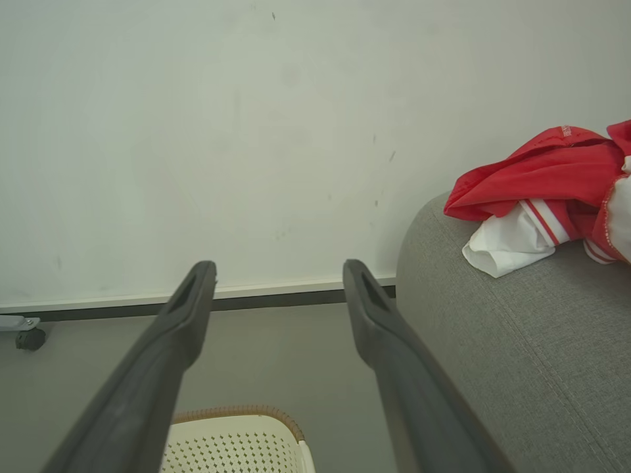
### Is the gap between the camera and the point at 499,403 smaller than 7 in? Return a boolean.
false

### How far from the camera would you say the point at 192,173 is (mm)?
about 612 mm

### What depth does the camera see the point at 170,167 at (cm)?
about 60.7 cm

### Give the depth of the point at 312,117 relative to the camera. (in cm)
about 56.7 cm

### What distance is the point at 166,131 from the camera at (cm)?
about 57.6 cm

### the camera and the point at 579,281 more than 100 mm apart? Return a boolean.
true

